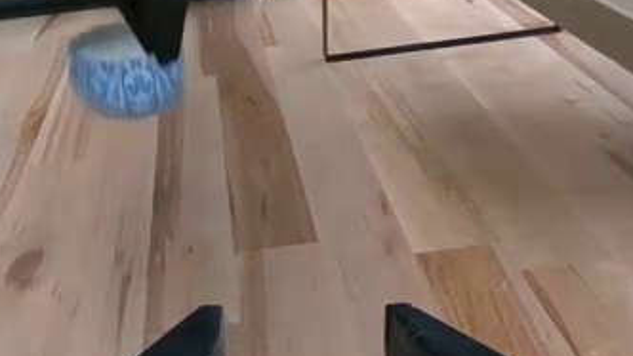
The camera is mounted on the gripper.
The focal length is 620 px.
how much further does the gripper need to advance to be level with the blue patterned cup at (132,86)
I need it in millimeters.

224 mm.

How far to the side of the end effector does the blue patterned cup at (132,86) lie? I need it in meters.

Left: 0.075 m.

